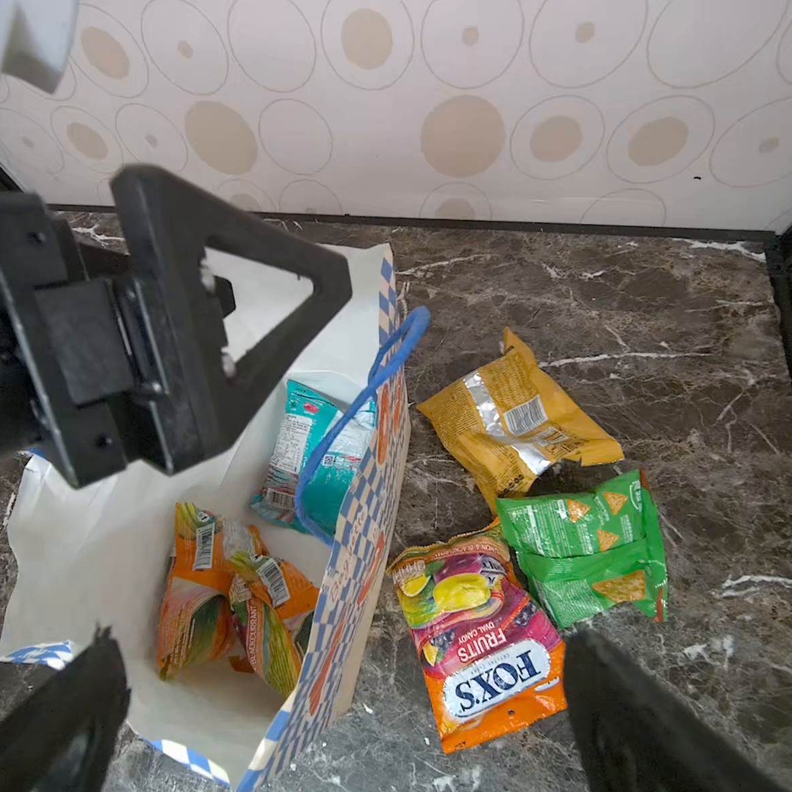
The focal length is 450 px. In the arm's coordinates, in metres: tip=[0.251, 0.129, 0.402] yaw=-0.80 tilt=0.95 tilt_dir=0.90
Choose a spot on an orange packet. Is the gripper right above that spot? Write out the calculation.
Orange packet: at (478, 638)
Spot straight below the gripper: (411, 648)
Offset right in the picture: about 0.061 m
Offset up in the picture: about 0.007 m
Picture right, in the arm's axes = (cos(yaw), sin(yaw)) = (cos(-0.80), sin(-0.80)) = (0.697, -0.717)
Picture up, in the arm's axes = (-sin(yaw), cos(yaw)) = (0.717, 0.697)
Move = offset right * picture right + offset up * picture up = 0.061 * (0.697, -0.717) + 0.007 * (0.717, 0.697) = (0.048, -0.039) m
New position = tip + move = (0.251, 0.129) + (0.048, -0.039) = (0.299, 0.090) m
Distance to move = sqrt(0.048^2 + (-0.039)^2) = 0.062 m
Lined up (within 0.02 m)? 0.062 >= 0.02, so no
